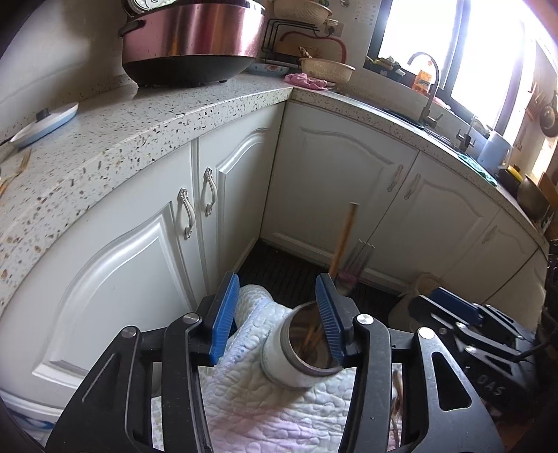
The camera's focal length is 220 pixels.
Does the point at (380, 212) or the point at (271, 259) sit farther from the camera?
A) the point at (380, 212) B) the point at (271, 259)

B) the point at (271, 259)

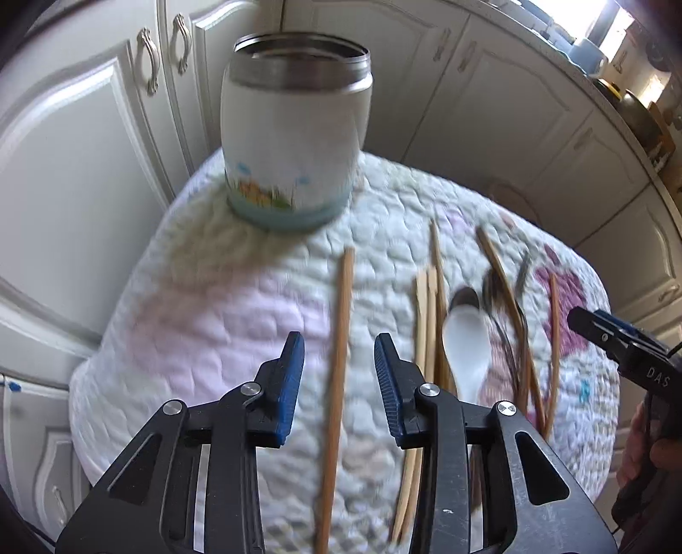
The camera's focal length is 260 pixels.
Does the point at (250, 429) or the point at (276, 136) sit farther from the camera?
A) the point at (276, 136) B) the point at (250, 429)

A) the point at (276, 136)

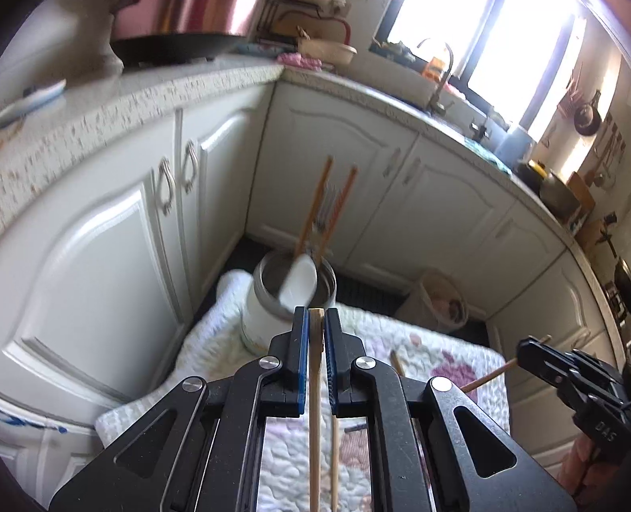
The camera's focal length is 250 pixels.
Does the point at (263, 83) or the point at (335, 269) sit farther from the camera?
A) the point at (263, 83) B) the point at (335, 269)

B) the point at (335, 269)

